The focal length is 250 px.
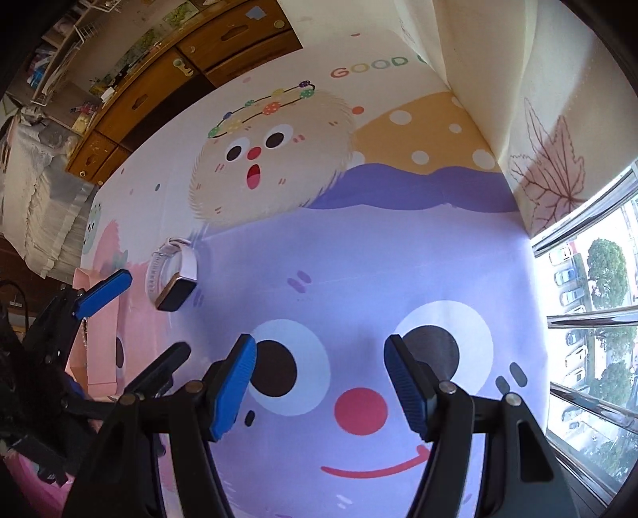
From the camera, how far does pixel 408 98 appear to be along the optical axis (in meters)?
0.157

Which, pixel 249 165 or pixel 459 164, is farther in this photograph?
pixel 249 165

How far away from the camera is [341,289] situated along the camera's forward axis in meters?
0.150

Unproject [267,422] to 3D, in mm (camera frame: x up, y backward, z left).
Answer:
(-107, -150, 38)

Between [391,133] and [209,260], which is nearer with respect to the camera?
[391,133]

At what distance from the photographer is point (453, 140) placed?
14.0 centimetres

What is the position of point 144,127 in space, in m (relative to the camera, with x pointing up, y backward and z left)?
(0.584, -0.648, 0.695)

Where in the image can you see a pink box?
(96, 359)

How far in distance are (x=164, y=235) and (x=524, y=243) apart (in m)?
0.316

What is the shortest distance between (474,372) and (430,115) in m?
0.188

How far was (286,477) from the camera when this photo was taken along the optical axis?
0.137m

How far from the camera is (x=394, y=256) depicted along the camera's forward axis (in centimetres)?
14.3

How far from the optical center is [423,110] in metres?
0.151

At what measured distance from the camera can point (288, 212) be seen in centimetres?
17.2

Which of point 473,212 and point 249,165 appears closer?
point 473,212

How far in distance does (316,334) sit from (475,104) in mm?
201

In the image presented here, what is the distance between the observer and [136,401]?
0.200ft

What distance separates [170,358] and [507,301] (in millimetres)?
206
